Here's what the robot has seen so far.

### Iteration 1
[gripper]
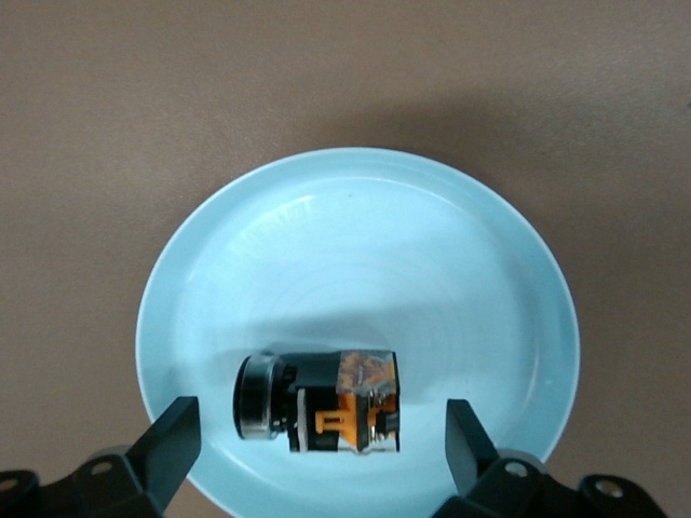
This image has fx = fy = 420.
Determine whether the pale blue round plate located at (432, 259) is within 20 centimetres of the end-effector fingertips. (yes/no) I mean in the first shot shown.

yes


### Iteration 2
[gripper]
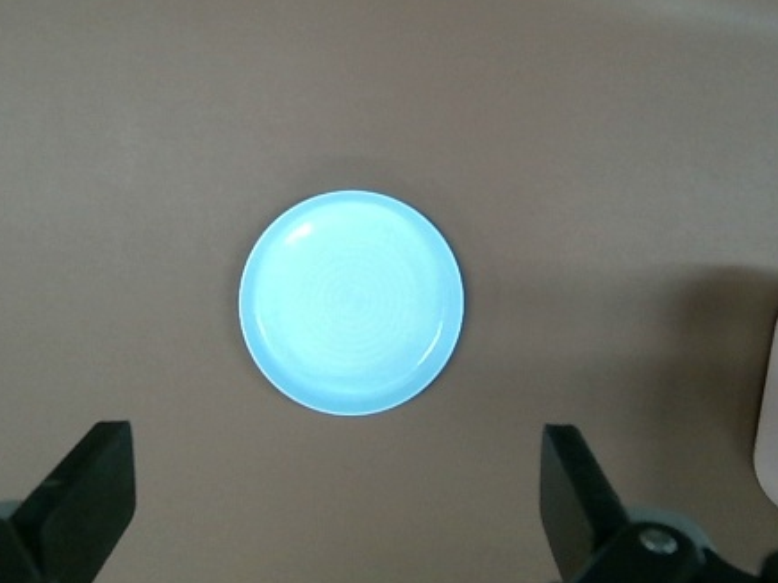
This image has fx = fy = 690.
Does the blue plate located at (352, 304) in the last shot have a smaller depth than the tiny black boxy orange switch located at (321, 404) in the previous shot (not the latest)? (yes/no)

no

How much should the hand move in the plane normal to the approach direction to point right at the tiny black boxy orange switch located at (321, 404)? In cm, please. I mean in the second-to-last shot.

0.0 to the left; 0.8 up

